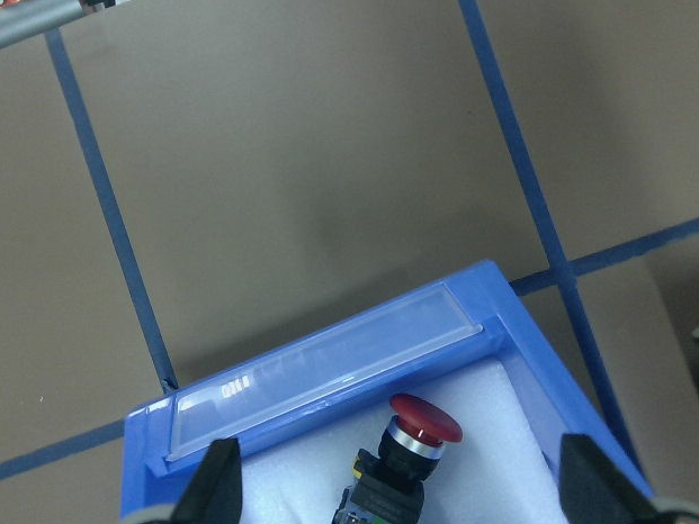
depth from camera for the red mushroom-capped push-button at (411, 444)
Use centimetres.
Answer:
About 24.6 cm
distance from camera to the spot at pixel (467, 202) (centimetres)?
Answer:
About 30.4 cm
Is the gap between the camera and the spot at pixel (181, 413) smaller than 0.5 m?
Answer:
Yes
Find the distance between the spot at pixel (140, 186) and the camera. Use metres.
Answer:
About 0.315 m
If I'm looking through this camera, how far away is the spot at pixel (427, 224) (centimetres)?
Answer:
About 30.6 cm
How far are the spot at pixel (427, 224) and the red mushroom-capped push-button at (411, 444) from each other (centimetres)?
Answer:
About 12.5 cm
